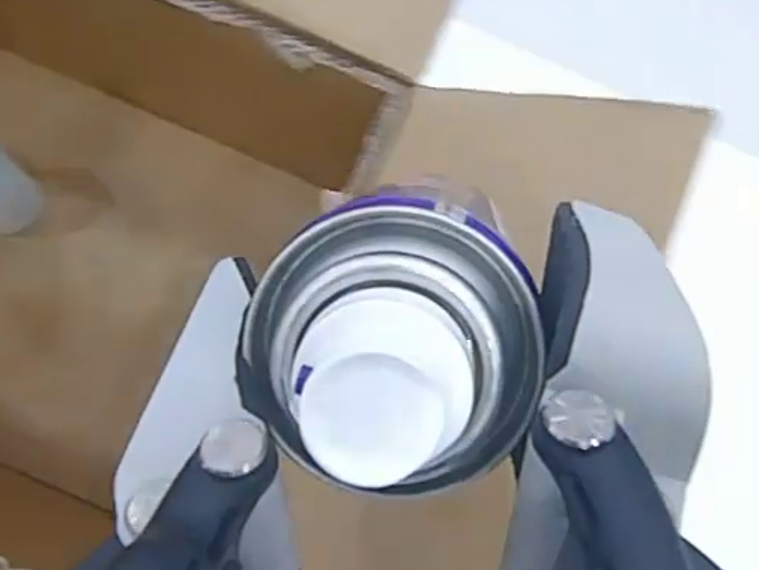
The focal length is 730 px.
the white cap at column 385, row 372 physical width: 0.023 m.
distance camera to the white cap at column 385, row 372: 0.084 m.
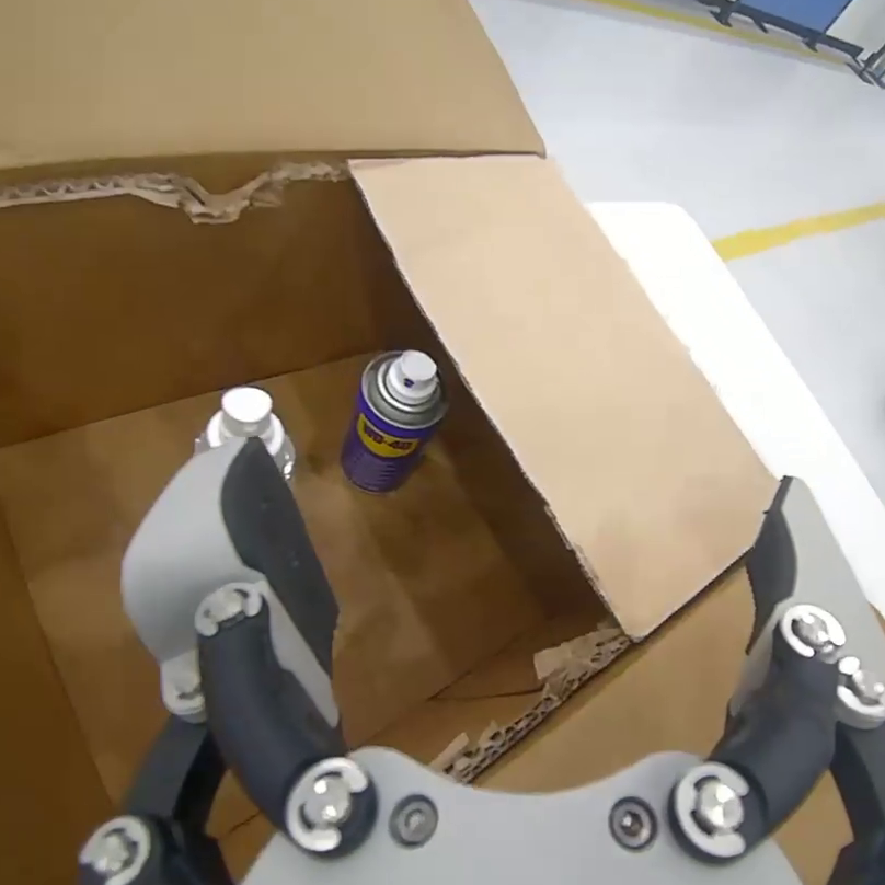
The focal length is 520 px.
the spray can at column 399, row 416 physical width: 0.041 m.
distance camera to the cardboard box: 0.181 m.
